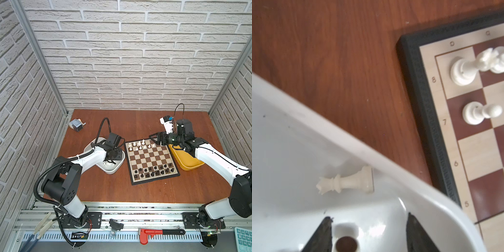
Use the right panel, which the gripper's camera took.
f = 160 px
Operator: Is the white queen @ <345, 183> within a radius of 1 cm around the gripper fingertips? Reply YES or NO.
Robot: NO
